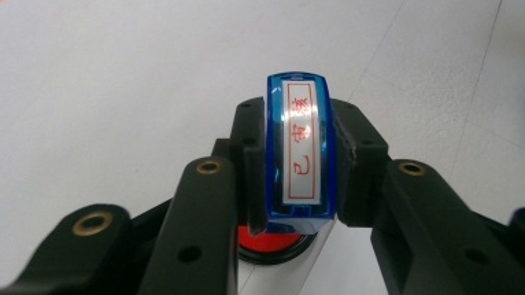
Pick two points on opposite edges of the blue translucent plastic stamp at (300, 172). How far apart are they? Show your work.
Physical span ≈ 5.8 cm
Edges: (300, 73), (300, 232)
Span in pixels = 232 - 73 = 159 px
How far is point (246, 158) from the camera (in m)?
0.084
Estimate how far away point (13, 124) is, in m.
0.203
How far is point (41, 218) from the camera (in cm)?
17.6
